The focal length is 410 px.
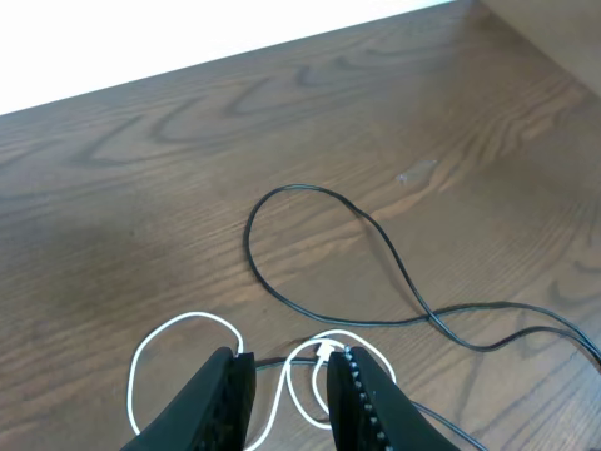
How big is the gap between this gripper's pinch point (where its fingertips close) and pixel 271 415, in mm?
304

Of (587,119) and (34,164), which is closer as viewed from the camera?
(34,164)

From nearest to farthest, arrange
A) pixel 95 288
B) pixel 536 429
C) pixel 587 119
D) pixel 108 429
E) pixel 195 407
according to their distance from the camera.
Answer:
pixel 195 407 < pixel 108 429 < pixel 95 288 < pixel 536 429 < pixel 587 119

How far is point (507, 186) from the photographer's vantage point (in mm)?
605

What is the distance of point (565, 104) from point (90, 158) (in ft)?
2.64

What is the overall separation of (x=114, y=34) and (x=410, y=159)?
0.42 m

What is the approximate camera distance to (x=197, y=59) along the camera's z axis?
593mm

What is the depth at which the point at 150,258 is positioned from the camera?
1.388 ft

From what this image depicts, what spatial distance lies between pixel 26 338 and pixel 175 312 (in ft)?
0.43

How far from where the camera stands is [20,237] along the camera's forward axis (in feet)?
1.32

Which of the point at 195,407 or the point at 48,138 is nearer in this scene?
the point at 195,407

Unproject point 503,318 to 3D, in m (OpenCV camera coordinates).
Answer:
(0.240, 0.110, 0.482)

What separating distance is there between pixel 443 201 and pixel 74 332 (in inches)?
18.38

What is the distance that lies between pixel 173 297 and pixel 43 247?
142 millimetres

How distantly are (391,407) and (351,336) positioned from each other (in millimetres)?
374

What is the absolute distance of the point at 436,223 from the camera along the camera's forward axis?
53.6cm

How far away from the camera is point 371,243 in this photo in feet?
1.63

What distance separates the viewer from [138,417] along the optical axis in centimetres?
34.6

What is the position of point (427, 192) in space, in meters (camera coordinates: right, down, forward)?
(0.174, -0.046, 0.563)

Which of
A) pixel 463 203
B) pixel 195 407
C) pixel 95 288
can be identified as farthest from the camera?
pixel 463 203

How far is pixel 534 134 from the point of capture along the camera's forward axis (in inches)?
27.06

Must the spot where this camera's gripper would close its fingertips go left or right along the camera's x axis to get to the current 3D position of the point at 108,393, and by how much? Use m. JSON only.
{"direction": "left", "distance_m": 0.165}

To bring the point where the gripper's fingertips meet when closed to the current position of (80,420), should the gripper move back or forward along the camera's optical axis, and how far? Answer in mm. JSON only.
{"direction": "forward", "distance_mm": 239}

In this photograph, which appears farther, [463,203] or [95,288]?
[463,203]

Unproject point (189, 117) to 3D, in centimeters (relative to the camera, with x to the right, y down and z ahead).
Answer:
(-14.7, -14.4, 53.7)

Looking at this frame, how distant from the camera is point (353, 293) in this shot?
0.46m

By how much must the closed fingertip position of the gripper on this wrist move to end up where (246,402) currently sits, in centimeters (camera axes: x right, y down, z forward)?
(-1.0, 0.9, 0.4)
